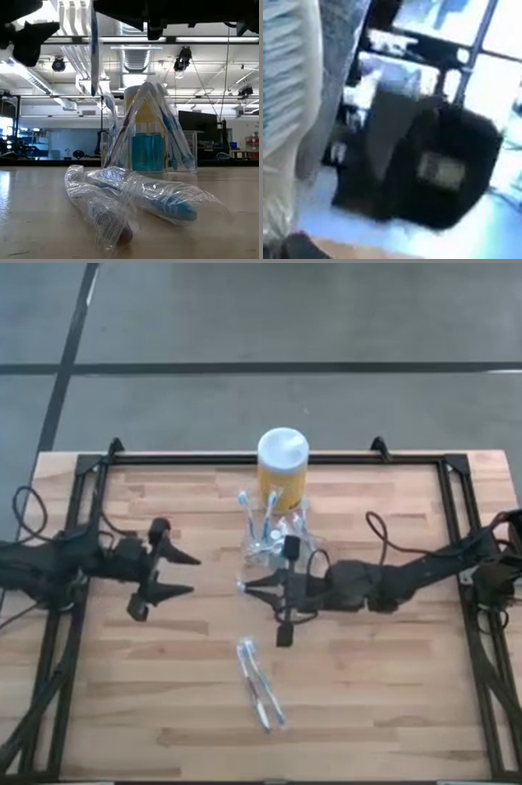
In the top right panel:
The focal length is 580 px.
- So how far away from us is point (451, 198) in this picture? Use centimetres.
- I'd estimate 26.4 centimetres.
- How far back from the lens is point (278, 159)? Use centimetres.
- Somewhere near 11.7 centimetres.
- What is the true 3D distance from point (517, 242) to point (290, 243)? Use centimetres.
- I'd say 344.9 centimetres.
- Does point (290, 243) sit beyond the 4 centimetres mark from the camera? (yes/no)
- Yes
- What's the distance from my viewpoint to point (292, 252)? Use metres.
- Maybe 0.095 metres.
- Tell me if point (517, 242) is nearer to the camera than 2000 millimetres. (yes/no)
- No
